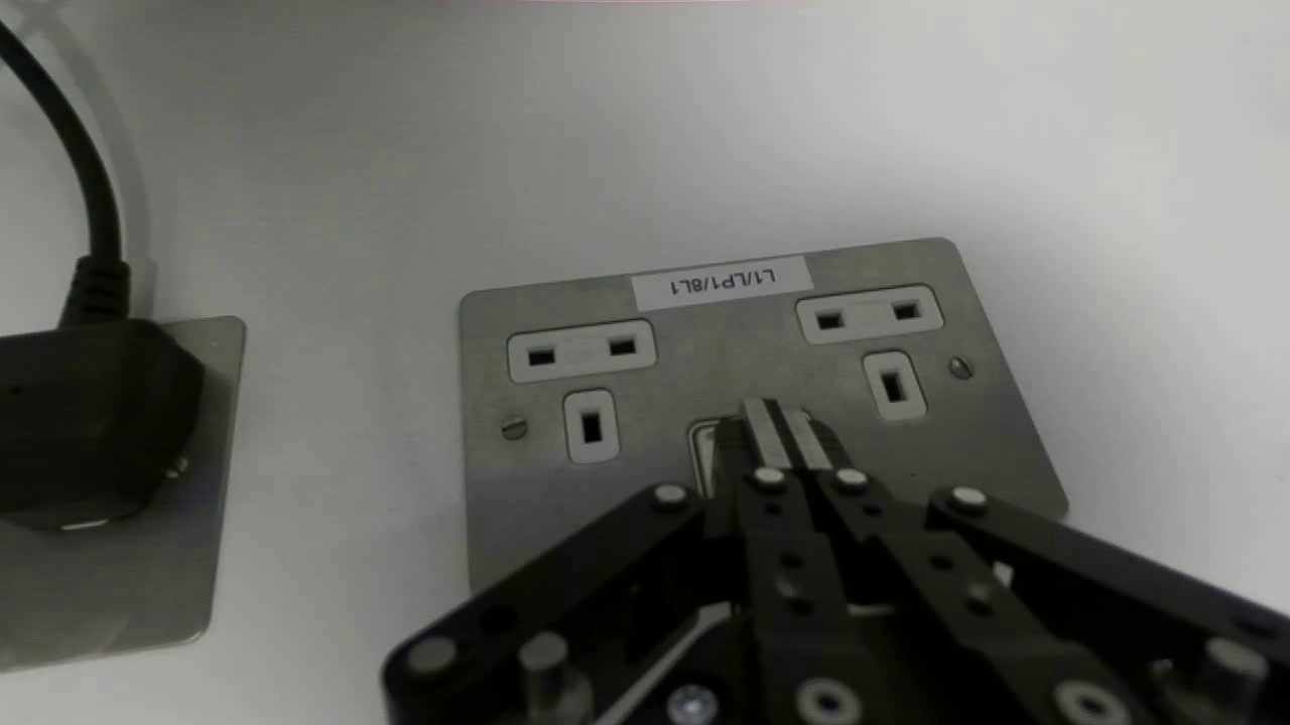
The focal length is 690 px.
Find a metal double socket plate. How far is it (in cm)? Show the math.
Pixel: (716, 367)
Edges: (462, 443), (1012, 376)
Apparent size = √((1012 − 462)² + (443 − 376)²) = 554 px
True size ≈ 14.8 cm
Depth = focal length × true size ÷ apparent size = 690 × 14.8 ÷ 554 = 18.4 cm
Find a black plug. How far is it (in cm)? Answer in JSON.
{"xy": [96, 423], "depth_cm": 15.2}
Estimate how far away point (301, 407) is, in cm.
18.2
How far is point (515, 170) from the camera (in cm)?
21.8
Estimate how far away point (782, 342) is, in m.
0.191
